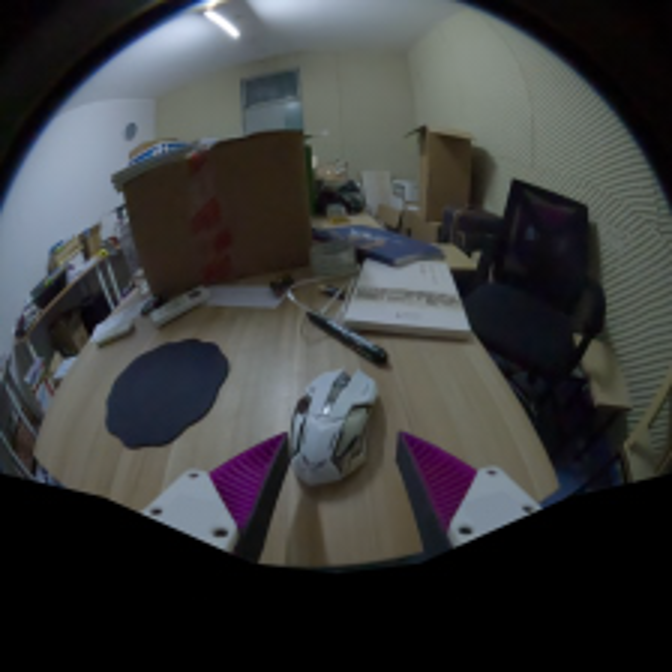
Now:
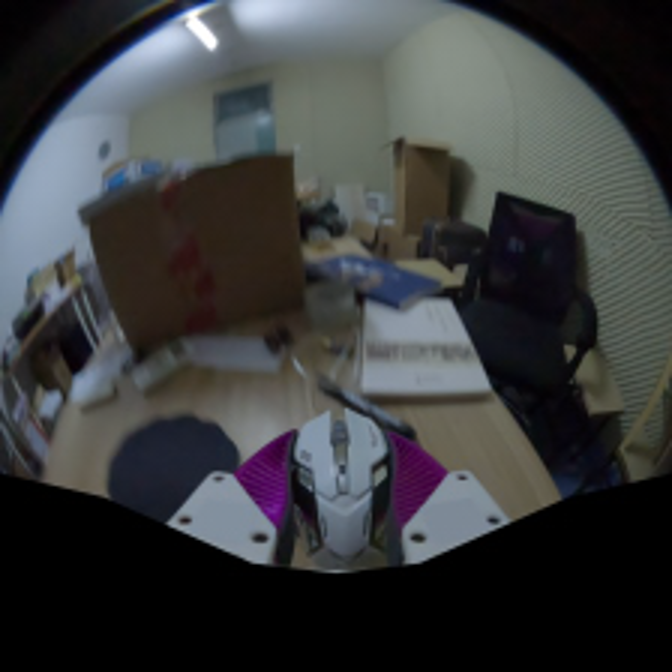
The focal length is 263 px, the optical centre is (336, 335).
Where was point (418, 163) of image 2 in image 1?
[440, 151]
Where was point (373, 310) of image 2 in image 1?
[370, 265]
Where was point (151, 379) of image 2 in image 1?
[167, 316]
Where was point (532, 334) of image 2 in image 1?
[541, 318]
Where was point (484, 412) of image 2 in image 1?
[463, 352]
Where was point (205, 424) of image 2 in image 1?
[205, 344]
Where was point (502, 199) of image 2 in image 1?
[517, 186]
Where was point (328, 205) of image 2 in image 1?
[349, 185]
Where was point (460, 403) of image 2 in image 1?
[438, 340]
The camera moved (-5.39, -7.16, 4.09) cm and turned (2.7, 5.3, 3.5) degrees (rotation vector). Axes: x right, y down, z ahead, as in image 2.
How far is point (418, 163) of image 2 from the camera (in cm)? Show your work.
Same point in image 1: (440, 151)
Lens distortion: too large to triangulate
Estimated depth ~ 158.1 cm
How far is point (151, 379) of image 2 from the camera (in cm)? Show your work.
Same point in image 1: (167, 316)
Lens distortion: too large to triangulate
Estimated depth ~ 35.4 cm
